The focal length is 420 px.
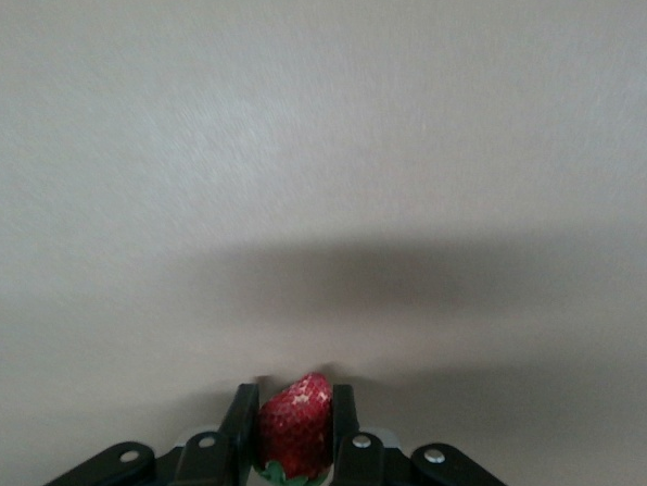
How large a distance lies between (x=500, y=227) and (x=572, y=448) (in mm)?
94

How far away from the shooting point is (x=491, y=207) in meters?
0.158

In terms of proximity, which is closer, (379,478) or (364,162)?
(379,478)

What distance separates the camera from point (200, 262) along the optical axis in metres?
0.160

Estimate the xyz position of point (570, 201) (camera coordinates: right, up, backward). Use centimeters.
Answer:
(9.3, 1.5, -15.8)

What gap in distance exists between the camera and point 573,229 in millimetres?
159

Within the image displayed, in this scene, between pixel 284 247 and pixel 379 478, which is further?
pixel 284 247

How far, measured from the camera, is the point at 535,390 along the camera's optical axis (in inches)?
6.45

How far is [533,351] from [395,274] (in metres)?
0.062

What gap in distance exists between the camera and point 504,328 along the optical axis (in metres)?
0.162

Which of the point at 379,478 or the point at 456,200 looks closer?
the point at 379,478

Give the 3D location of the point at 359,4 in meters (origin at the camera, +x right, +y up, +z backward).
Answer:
(0.013, 0.086, -0.153)

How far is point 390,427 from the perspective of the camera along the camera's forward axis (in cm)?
16.5

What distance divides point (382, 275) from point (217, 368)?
74 millimetres

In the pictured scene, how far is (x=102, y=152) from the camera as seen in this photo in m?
0.157

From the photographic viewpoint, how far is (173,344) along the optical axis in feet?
0.534

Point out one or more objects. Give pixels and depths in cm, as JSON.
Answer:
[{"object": "small red strawberry", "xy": [292, 425], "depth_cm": 13.5}]
